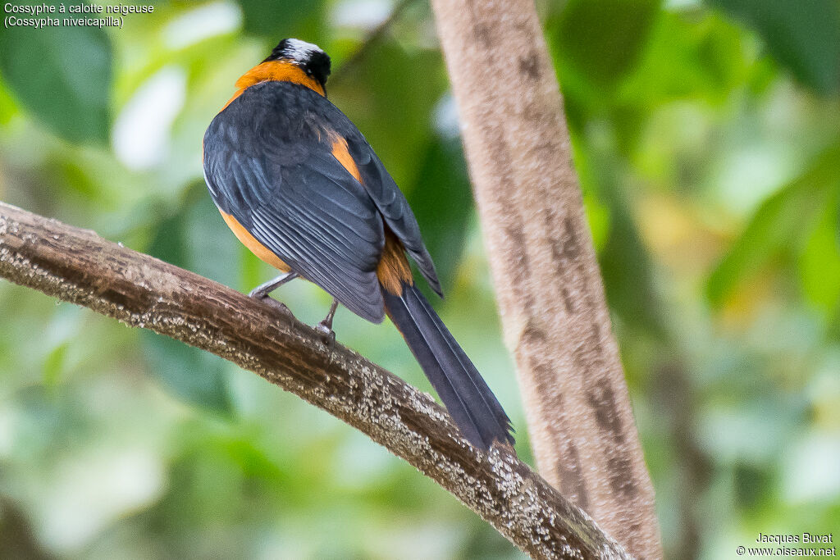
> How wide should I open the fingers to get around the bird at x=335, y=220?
7.0 cm.
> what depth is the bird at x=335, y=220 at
46.4 cm.
